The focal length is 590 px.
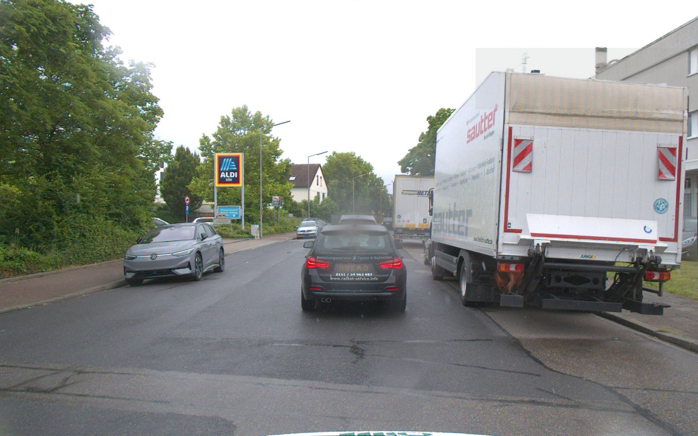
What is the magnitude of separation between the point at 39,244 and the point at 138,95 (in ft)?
36.7

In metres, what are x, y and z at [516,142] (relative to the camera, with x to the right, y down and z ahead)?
(2.25, -0.94, 8.15)

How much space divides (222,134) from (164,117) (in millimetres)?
28928

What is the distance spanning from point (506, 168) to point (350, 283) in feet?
9.41

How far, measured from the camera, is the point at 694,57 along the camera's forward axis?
26.6 feet

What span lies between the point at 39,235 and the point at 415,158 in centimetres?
4832

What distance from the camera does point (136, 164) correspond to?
22419mm

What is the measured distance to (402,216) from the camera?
3243 centimetres

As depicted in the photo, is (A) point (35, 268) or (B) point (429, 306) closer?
(B) point (429, 306)

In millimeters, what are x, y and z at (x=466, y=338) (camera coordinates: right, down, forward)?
(1540, 1621, 8053)

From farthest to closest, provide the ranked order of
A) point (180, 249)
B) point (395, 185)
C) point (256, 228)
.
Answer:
point (256, 228)
point (395, 185)
point (180, 249)

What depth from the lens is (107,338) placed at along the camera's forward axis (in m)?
7.62

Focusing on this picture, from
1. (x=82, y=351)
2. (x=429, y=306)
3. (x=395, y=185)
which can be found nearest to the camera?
(x=82, y=351)

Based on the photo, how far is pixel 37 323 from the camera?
8.82 metres

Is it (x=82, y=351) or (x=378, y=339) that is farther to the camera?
(x=378, y=339)

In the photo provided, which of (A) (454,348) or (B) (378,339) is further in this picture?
(B) (378,339)

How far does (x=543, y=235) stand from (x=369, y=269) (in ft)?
8.68

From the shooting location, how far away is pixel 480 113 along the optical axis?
10049 mm

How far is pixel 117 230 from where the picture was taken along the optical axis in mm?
21247

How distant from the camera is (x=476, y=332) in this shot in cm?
840

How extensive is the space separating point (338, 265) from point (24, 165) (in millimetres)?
14240

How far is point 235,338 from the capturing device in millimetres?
7683

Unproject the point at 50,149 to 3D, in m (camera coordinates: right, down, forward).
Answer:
(-9.81, -1.99, 18.94)
